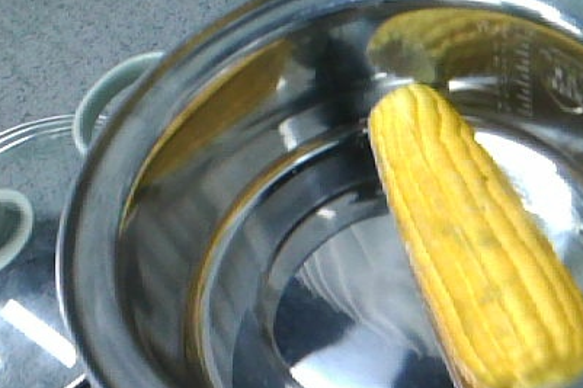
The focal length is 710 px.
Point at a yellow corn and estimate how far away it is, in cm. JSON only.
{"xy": [512, 318], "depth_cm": 23.5}
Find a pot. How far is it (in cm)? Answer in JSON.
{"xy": [234, 269], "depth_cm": 34.0}
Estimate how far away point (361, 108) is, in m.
0.343
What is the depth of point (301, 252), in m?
0.355
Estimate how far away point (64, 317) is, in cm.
26.1
